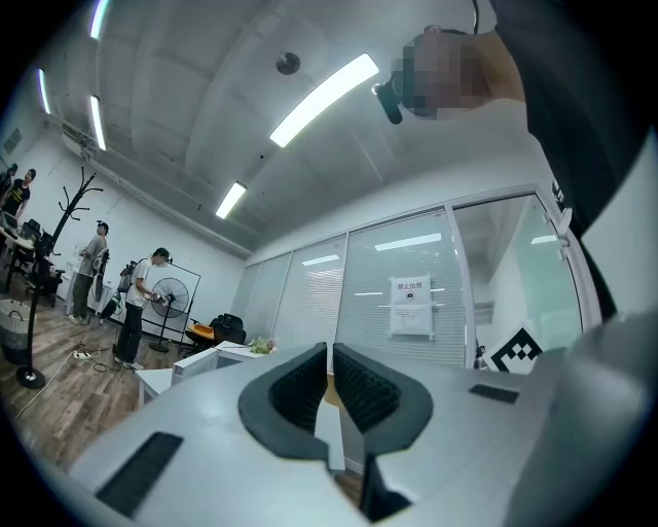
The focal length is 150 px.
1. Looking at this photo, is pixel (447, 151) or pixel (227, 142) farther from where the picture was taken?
pixel (227, 142)
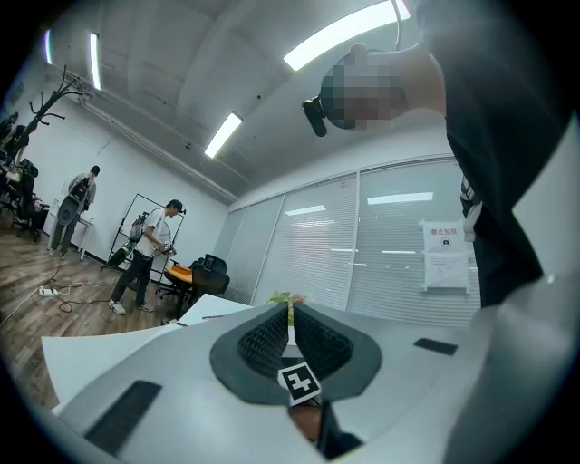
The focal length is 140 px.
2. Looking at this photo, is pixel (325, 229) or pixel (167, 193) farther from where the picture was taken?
pixel (167, 193)
